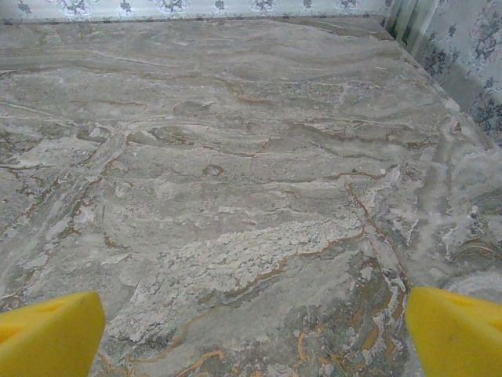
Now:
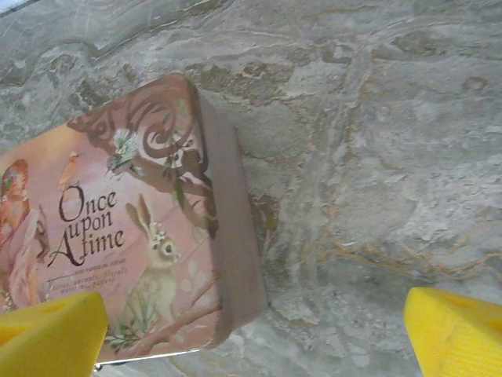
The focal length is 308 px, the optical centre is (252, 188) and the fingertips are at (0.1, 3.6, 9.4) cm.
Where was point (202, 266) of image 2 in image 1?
out of view
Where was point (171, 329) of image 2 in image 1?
out of view
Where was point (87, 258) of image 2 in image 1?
out of view
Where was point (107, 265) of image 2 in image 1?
out of view
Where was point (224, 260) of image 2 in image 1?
out of view
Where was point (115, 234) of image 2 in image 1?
out of view
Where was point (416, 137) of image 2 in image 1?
[151, 214]
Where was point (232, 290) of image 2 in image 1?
out of view
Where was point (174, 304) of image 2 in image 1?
out of view
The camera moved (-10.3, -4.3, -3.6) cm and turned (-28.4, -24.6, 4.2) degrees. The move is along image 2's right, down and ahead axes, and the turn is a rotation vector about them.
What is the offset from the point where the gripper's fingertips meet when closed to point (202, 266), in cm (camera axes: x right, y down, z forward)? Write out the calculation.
Match in image 1: out of view, so can't triangulate
Depth by eye ≈ 17.5 cm
Right of the camera = (x − centre x) × depth / focal length = (202 − 252) × 17.5 / 308 = -2.8 cm
Down from the camera = (y − centre y) × depth / focal length = (266 − 188) × 17.5 / 308 = 4.4 cm
Offset = (right, down, depth) − fingertips = (-2.8, 4.4, 17.5) − (0.1, 3.6, 9.4) = (-2.9, 0.8, 8.1) cm
Is that point where the fingertips would close? no
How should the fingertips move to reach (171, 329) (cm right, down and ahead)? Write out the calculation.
Match in image 1: out of view, so can't triangulate
Depth by eye ≈ 17.4 cm
Right of the camera = (x − centre x) × depth / focal length = (171 − 252) × 17.4 / 308 = -4.6 cm
Down from the camera = (y − centre y) × depth / focal length = (329 − 188) × 17.4 / 308 = 8.0 cm
Offset = (right, down, depth) − fingertips = (-4.6, 8.0, 17.4) − (0.1, 3.6, 9.4) = (-4.7, 4.4, 8.0) cm
Is that point where the fingertips would close? no
